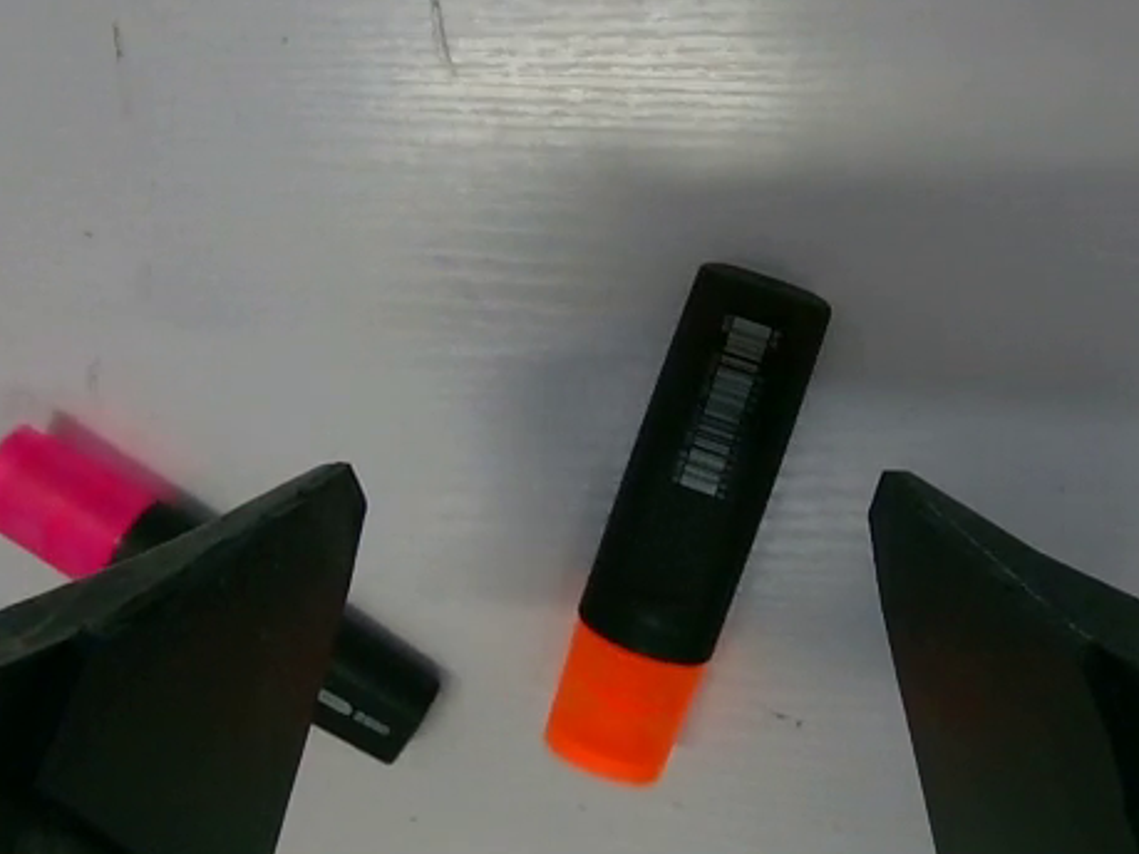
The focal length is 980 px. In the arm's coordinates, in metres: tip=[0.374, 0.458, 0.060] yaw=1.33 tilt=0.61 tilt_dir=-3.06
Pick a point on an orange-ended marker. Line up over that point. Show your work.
Orange-ended marker: pixel (683, 520)
Where the gripper would land: (647, 437)
Gap right in the image ~ 0.006 m
Gap up in the image ~ -0.014 m
Image right, in the arm's axes = (cos(yaw), sin(yaw)) = (cos(1.33), sin(1.33)) = (0.238, 0.971)
Image up, in the arm's axes = (-sin(yaw), cos(yaw)) = (-0.971, 0.238)
Move = gap right * image right + gap up * image up = 0.006 * (0.238, 0.971) + (-0.014) * (-0.971, 0.238) = (0.015, 0.002) m
Target = tip + move = (0.374, 0.458) + (0.015, 0.002) = (0.389, 0.460) m
Length of the move = sqrt(0.015**2 + 0.002**2) = 0.015 m
Lined up already (within 0.02 m)? 0.015 < 0.02, so yes
